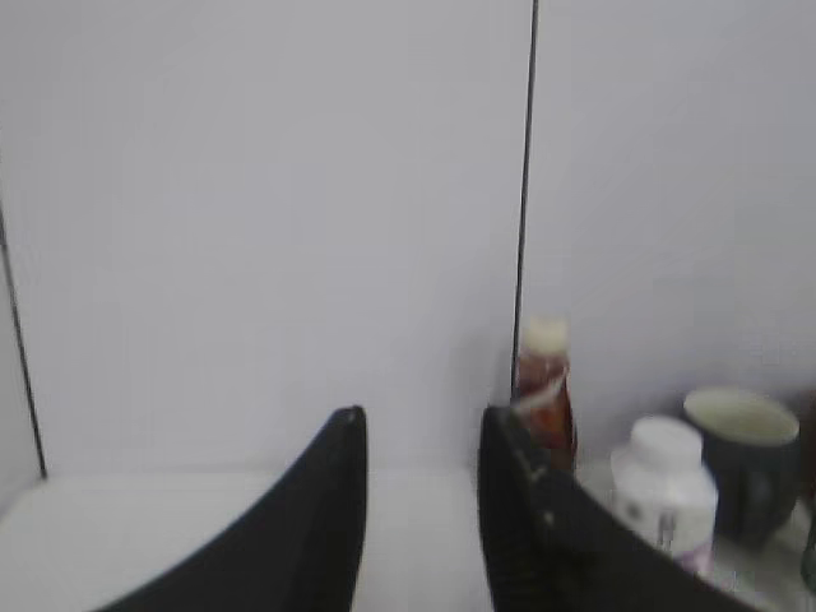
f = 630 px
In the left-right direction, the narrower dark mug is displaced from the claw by 22.7 cm right.
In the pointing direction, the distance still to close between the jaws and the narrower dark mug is 24.7 cm.
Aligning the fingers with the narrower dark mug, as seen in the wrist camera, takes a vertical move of 20.9 cm down.
